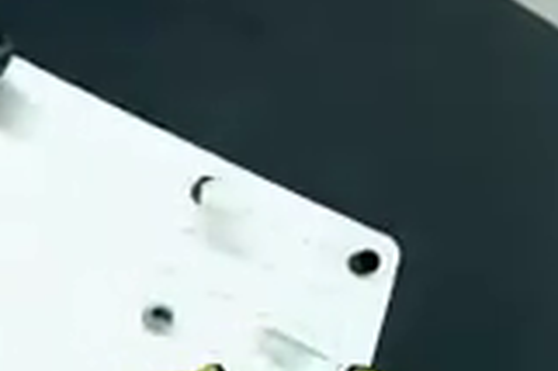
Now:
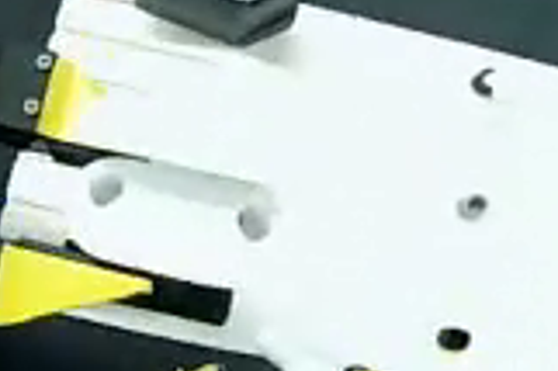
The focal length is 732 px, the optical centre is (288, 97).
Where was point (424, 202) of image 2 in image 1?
[104, 297]
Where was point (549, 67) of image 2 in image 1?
[284, 190]
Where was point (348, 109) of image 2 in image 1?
[49, 183]
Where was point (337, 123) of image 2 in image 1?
[34, 194]
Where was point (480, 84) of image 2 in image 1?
[196, 190]
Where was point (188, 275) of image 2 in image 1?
out of view
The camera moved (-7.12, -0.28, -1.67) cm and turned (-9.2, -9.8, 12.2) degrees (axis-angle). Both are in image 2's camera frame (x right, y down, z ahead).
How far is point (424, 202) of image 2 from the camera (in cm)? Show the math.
Same point in image 1: (104, 297)
Lens distortion: too large to triangulate
Depth by eye: about 32.1 cm
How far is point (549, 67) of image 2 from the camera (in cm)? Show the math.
Same point in image 1: (284, 190)
Lens distortion: too large to triangulate
Depth by eye: about 35.1 cm
